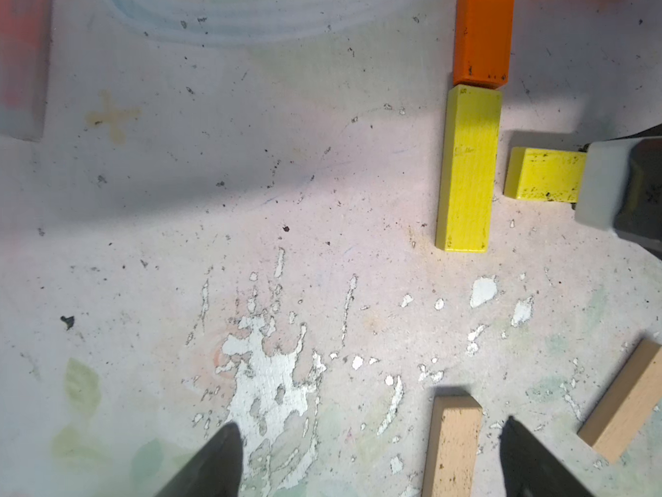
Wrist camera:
### Would moving the gripper 6 cm in its pointing direction leave it still before the yellow block at (474, 105)?
Yep.

### In the tool frame, what's the up-or-down component of the offset to the yellow block at (474, 105) from the tool axis in cm?
The vertical component of the yellow block at (474, 105)'s offset from the gripper axis, in the wrist image, is 6.6 cm up.

### In which lateral direction, left or right, does the yellow block at (474, 105) sit relative to the gripper?
Aligning the TCP with the yellow block at (474, 105) requires a shift to the right.

